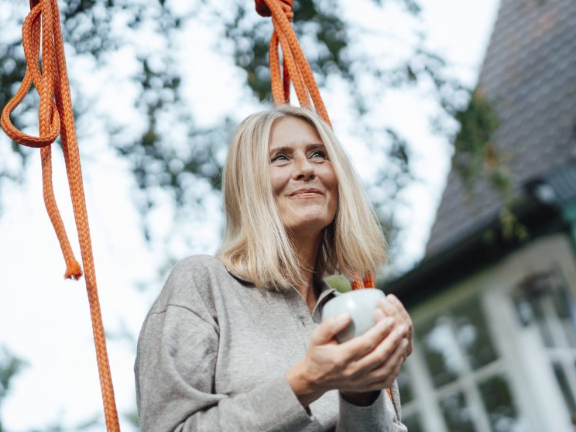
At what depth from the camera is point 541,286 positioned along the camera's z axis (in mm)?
7832

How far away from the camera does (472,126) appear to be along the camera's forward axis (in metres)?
5.84

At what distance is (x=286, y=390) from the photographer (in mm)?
1492

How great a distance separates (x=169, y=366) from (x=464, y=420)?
9.80 m

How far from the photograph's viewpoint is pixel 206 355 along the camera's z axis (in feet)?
5.40

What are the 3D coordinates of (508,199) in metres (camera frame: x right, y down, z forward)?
(1.44, -0.11, 6.03)

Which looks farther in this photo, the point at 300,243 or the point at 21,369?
the point at 21,369

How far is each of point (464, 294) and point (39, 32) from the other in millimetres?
6662

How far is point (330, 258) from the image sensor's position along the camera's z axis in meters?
2.10

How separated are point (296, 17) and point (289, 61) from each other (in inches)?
114

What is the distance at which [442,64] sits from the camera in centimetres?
567

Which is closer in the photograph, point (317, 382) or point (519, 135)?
point (317, 382)

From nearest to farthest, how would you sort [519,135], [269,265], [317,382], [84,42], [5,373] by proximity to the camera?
[317,382]
[269,265]
[84,42]
[519,135]
[5,373]

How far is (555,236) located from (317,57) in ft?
11.2

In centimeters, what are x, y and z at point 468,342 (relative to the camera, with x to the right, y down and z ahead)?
(200, 141, 1024)

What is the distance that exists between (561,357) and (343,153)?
6447mm

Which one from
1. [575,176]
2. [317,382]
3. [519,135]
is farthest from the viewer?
[519,135]

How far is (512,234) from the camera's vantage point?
7.59 meters

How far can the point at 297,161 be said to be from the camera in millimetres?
2000

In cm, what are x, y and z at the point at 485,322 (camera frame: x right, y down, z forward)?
(212, 114, 984)

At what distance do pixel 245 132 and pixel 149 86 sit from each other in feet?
11.1

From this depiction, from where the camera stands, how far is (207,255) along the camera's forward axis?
185cm

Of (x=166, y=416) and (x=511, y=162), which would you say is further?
(x=511, y=162)
